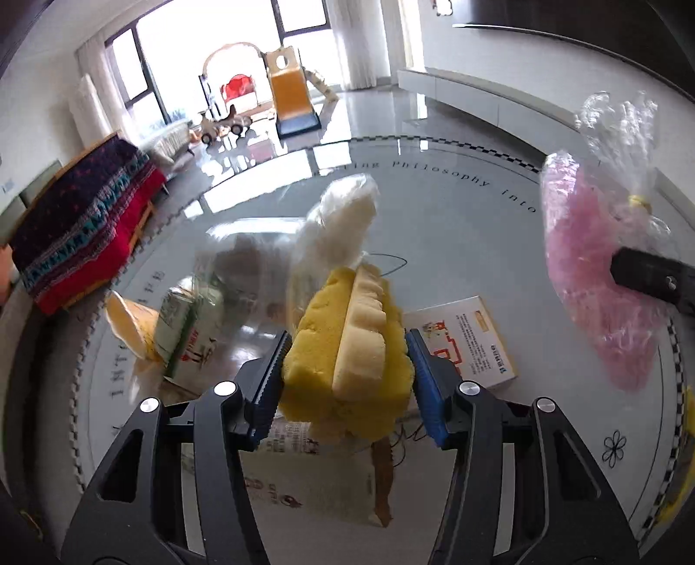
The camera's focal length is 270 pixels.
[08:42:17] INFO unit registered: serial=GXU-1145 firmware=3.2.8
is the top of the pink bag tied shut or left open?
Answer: tied shut
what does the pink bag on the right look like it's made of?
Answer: thin clear plastic
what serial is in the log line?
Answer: GXU-1145
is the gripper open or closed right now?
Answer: it's partly open, with its jaws either side of a yellow object.
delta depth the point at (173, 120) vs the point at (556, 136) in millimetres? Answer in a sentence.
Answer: The depth gap between the point at (556, 136) and the farther point at (173, 120) is 1758 mm.
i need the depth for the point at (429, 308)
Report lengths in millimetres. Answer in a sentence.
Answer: The image puts the point at (429, 308) at a depth of 222 mm.
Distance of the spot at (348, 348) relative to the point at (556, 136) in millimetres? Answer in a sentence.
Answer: The segment joining the point at (556, 136) and the spot at (348, 348) has a length of 1214 mm.
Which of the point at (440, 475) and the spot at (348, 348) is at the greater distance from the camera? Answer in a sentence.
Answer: Between the point at (440, 475) and the spot at (348, 348), the object deeper in the scene is the point at (440, 475).
